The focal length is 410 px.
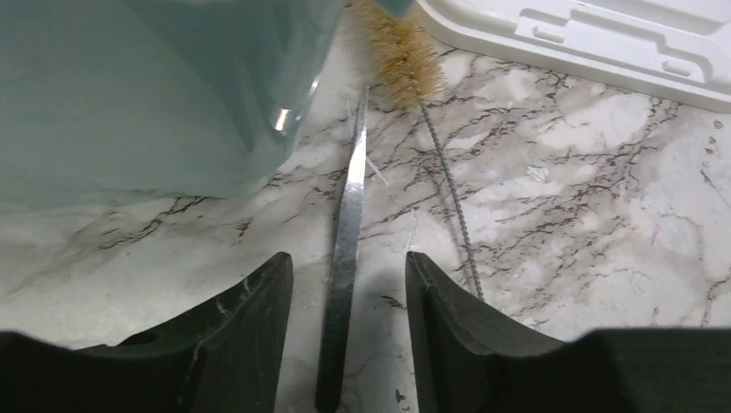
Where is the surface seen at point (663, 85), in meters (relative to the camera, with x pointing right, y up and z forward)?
(0.151, 0.061, 0.205)

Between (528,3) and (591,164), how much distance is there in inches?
3.23

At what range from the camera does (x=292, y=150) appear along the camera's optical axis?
0.166 metres

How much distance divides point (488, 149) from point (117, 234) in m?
0.152

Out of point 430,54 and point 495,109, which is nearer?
point 430,54

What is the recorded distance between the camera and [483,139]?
0.610ft

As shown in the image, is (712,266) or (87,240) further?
(712,266)

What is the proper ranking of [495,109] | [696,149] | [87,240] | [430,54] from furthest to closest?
[696,149] → [495,109] → [430,54] → [87,240]

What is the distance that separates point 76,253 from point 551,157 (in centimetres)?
19.7

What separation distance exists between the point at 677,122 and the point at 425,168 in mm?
148

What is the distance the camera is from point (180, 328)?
0.081m

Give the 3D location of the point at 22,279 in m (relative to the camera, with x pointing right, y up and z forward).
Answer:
(-0.113, -0.024, 0.135)

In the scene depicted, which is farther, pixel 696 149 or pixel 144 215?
pixel 696 149

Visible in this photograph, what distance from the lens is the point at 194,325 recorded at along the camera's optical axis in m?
0.082

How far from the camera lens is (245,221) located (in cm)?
15.5

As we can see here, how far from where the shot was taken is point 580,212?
0.187 meters

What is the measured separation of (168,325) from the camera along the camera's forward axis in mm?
84

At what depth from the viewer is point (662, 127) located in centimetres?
21.1

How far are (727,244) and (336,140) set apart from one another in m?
0.201

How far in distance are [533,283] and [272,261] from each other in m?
0.111

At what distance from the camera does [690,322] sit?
0.606 feet

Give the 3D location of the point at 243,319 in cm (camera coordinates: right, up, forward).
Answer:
(-2.6, -2.4, 8.8)

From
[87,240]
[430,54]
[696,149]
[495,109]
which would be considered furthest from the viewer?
[696,149]
